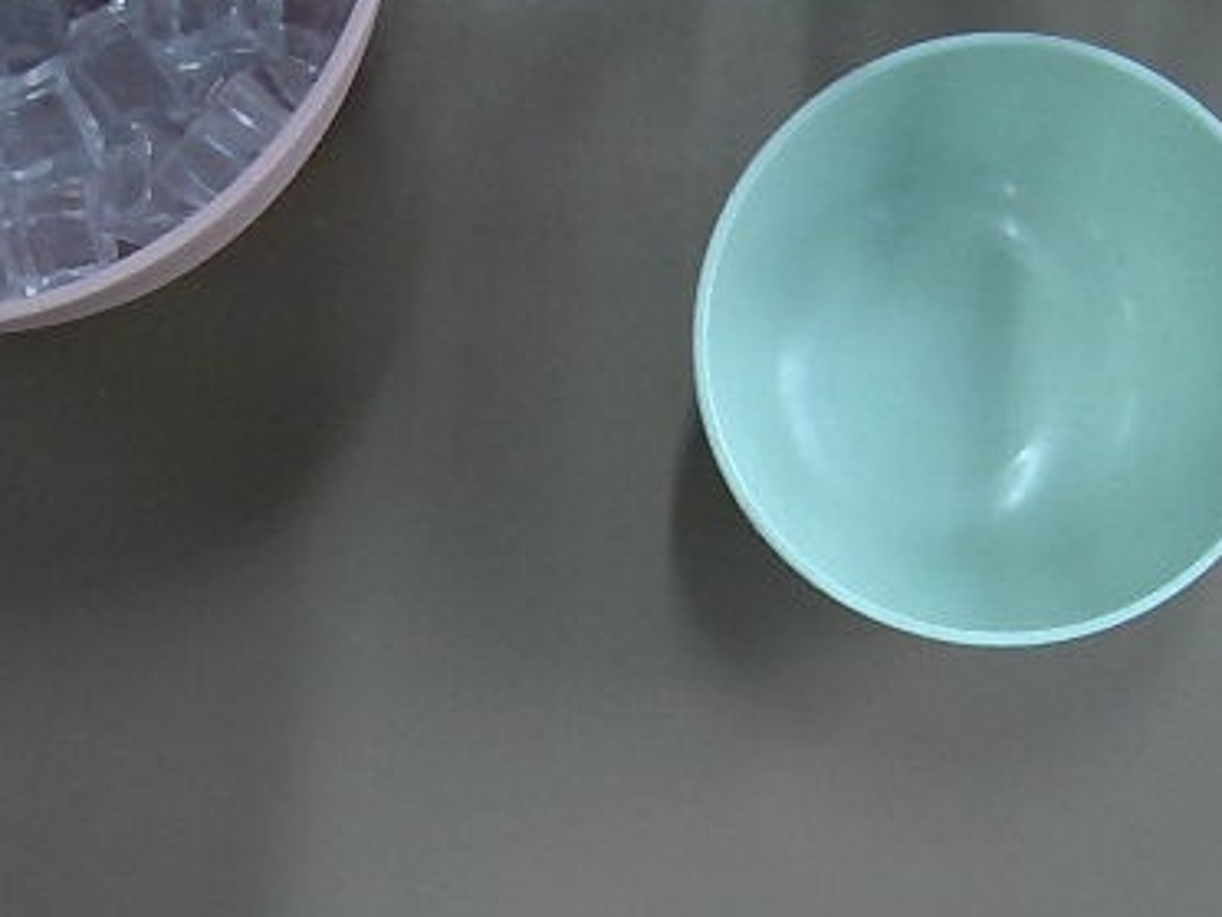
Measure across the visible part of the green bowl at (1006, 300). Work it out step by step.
Physical span ~ 13.6 cm
Edges: (1003, 37), (1003, 642)
Apparent span = 642 - 37 = 605 px
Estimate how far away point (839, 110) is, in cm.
34.4
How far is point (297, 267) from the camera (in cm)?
39.4
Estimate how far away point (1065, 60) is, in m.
0.342
